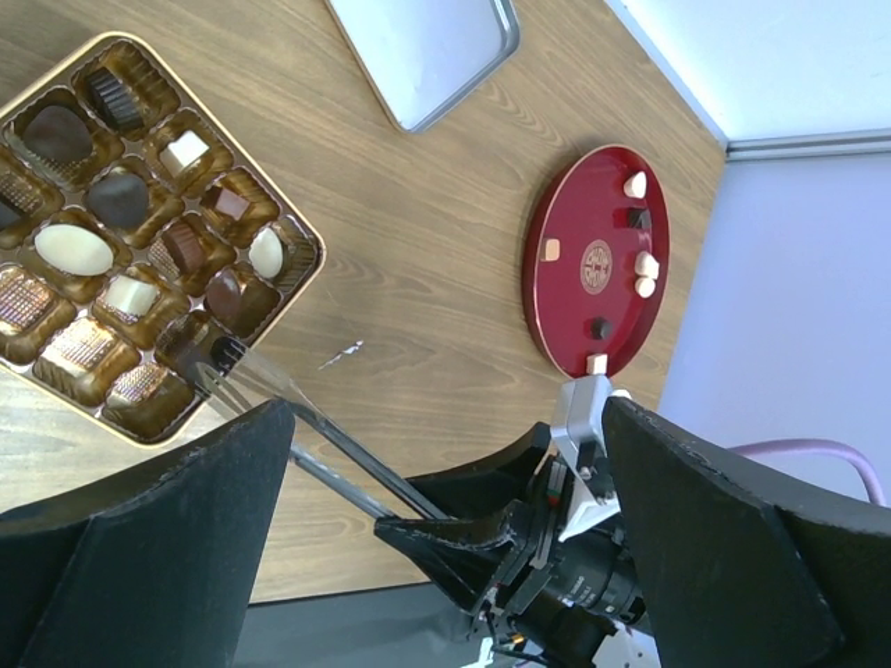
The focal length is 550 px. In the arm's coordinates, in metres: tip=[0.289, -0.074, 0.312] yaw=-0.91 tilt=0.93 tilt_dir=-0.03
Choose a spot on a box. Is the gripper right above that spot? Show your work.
Box: pixel (286, 299)
Where the gripper would land: (169, 298)
Gap right in the picture ≈ 0.070 m
Gap up in the picture ≈ -0.005 m
Picture right, in the arm's axes = (cos(yaw), sin(yaw)) = (cos(-0.91), sin(-0.91)) = (0.614, -0.790)
Picture up, in the arm's axes = (-sin(yaw), cos(yaw)) = (0.790, 0.614)
Move = gap right × picture right + gap up × picture up = 0.070 × (0.614, -0.790) + (-0.005) × (0.790, 0.614) = (0.039, -0.058) m
New position = tip + move = (0.289, -0.074) + (0.039, -0.058) = (0.328, -0.132) m
Length of the move = √(0.039² + (-0.058)²) = 0.070 m
Lined up (within 0.02 m)? 0.070 ≥ 0.02, so no
